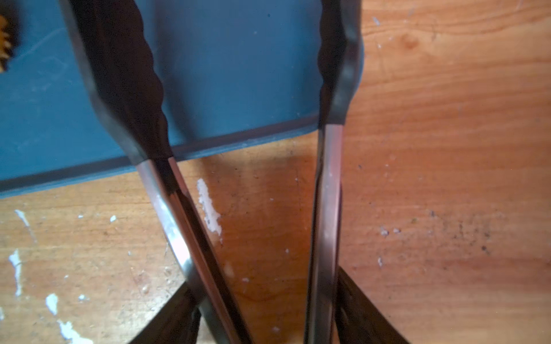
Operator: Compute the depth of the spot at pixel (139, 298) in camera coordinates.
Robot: Approximately 9.9 cm.
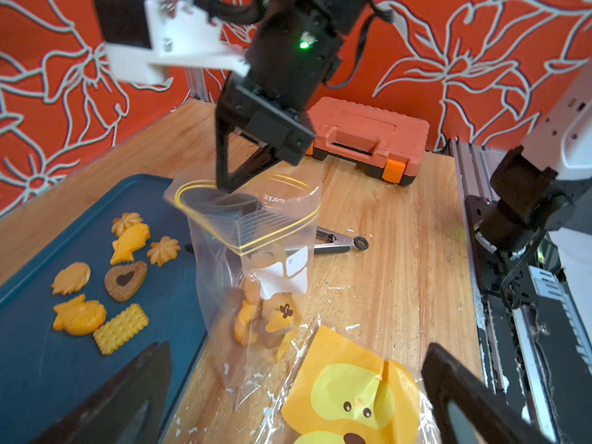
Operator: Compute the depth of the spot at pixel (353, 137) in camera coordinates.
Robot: Approximately 49.7 cm.
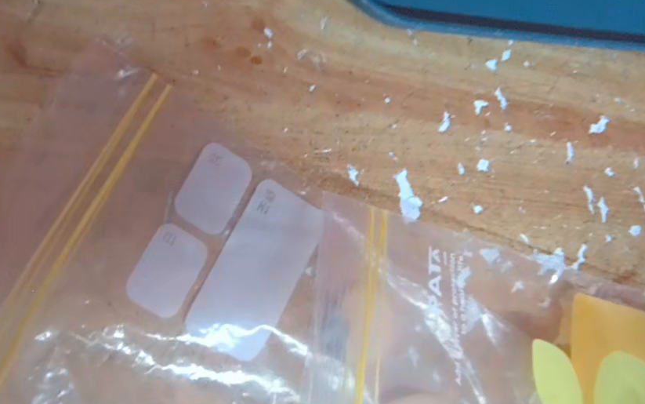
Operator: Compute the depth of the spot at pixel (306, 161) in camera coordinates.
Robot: Approximately 19.0 cm.
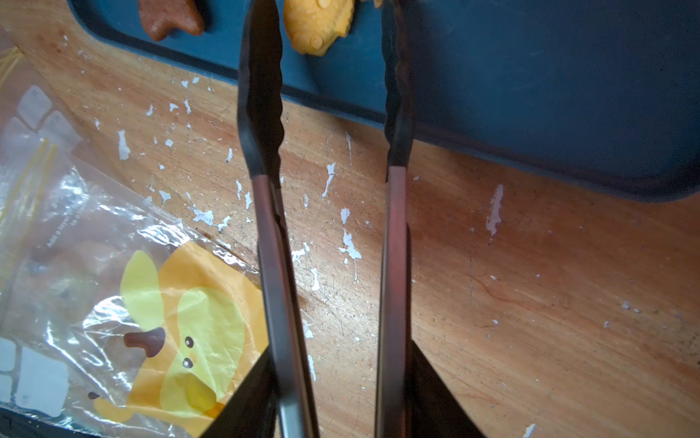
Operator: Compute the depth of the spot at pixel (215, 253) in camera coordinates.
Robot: Approximately 17.8 cm.
